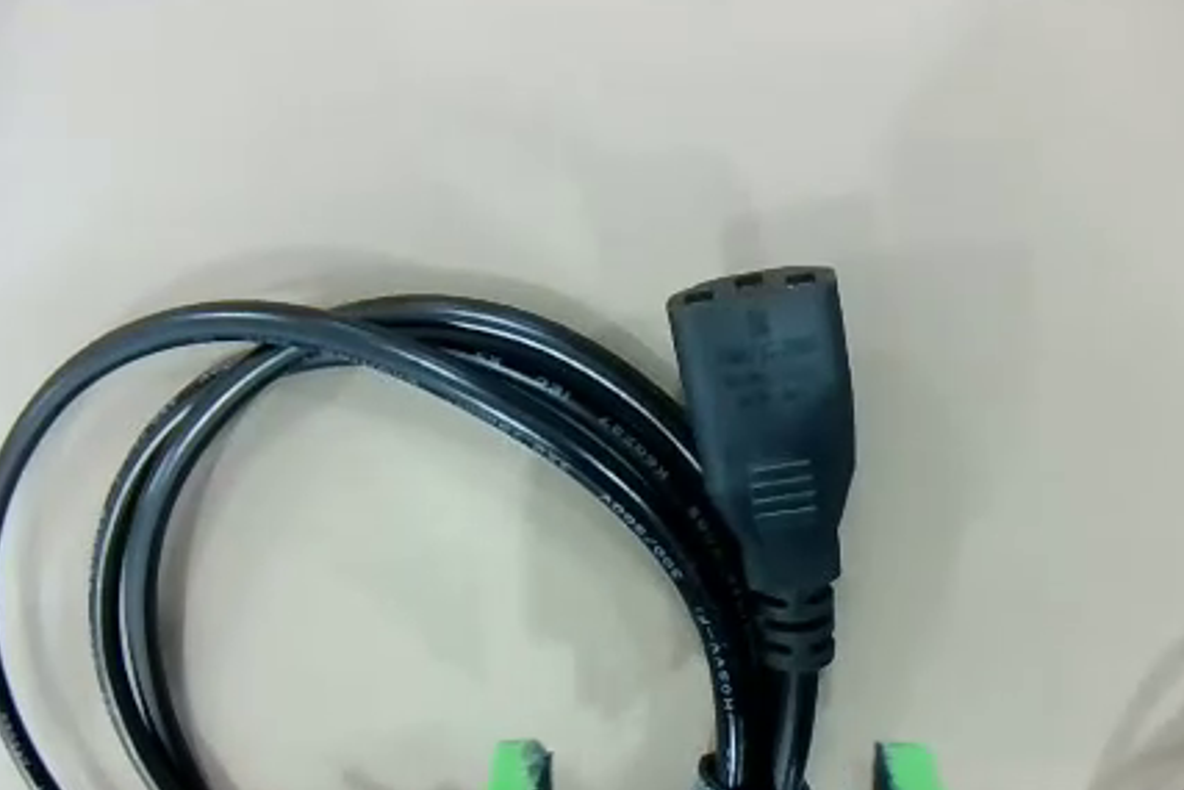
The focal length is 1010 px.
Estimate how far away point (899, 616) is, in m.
0.169
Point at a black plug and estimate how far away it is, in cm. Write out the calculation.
Pixel: (758, 334)
Edge pixels: (708, 484), (853, 458)
Span in pixels = sqrt((853 - 708)^2 + (484 - 458)^2) = 147 px
Physical span: about 2.0 cm
Distance from the camera = focal length * physical span / span in pixels = 1010 * 2.0 / 147 = 13.7 cm
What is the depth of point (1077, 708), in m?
0.171
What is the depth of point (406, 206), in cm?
15.4
